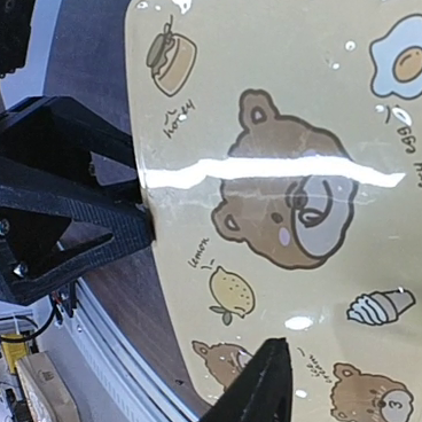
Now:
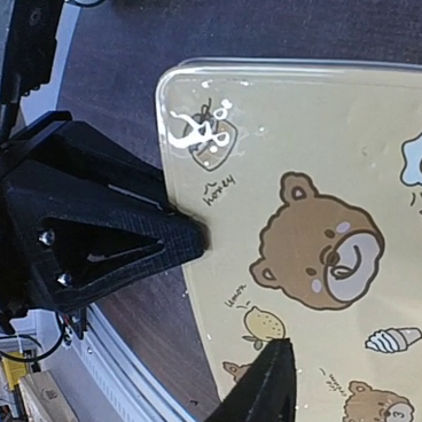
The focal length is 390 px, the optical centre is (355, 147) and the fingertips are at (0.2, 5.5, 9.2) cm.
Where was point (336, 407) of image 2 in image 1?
[322, 397]
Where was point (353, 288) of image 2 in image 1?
[327, 238]
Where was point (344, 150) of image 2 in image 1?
[310, 58]
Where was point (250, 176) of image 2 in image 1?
[209, 99]
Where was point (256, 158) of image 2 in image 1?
[215, 78]
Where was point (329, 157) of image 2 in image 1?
[289, 69]
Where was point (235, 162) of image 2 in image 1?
[194, 84]
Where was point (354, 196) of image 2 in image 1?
[319, 115]
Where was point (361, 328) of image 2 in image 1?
[341, 293]
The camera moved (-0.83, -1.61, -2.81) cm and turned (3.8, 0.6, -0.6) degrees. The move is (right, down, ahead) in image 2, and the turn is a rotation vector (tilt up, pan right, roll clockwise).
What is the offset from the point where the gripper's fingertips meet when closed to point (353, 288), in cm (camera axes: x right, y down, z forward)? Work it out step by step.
In image 1: (327, 238)
Lens distortion: small
Corrected for the turn = (327, 238) rotated by (-3.8, -0.6, 0.6) degrees = (321, 266)
Parallax in x = 321 - 353 = -32 px
Pixels from centre = 321 - 355 = -34 px
Depth = (focal length × move right - pixels from centre × move ahead) / parallax = (390 × (-0.83) - (-34) × (-2.81)) / (-32) = (-323.7 - 95.54) / (-32) = -419.24 / (-32) = 13.1 cm
Right of the camera ≈ 0.0 cm
Down from the camera ≈ 5.0 cm
From the fingertips = (right, down, depth) - fingertips = (0.0, 5.0, 13.1) - (0.2, 5.5, 9.2) = (-0.2, -0.5, 3.9) cm
Would closing now pinch that exact spot? no
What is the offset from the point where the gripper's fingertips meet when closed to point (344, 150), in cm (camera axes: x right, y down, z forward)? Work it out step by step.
In image 1: (310, 58)
Lens distortion: small
Corrected for the turn = (310, 58) rotated by (-3.8, -0.6, 0.6) degrees = (307, 84)
Parallax in y = 84 - 150 = -66 px
Pixels from centre = 84 - 147 = -63 px
Depth = (focal length × move down - pixels from centre × move ahead) / parallax = (390 × (-1.61) - (-63) × (-2.81)) / (-66) = (-627.9 - 177.03) / (-66) = -804.93 / (-66) = 12.2 cm
Right of the camera = (x - centre x) × depth / focal length = (344 - 355) × 12.2 / 390 = -0.3 cm
Down from the camera = (y - centre y) × depth / focal length = (150 - 147) × 12.2 / 390 = 0.1 cm
From the fingertips = (right, down, depth) - fingertips = (-0.3, 0.1, 12.2) - (0.2, 5.5, 9.2) = (-0.5, -5.4, 3.0) cm
Would closing now pinch that exact spot? no
